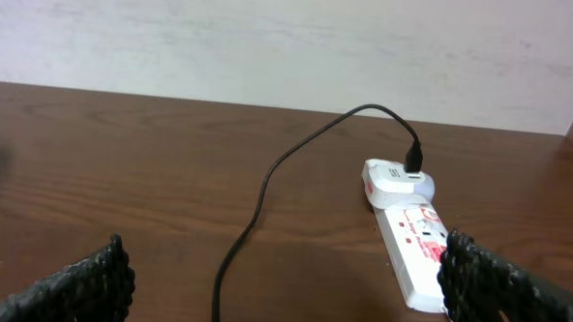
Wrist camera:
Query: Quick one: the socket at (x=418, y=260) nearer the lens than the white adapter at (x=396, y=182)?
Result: Yes.
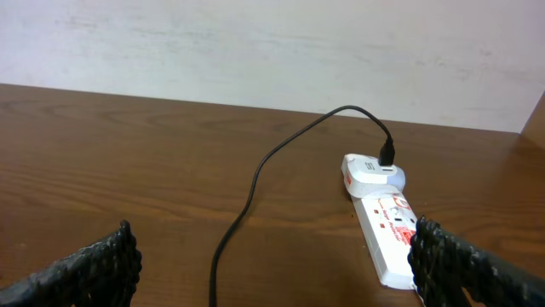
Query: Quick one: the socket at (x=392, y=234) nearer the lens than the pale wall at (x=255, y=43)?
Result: Yes.
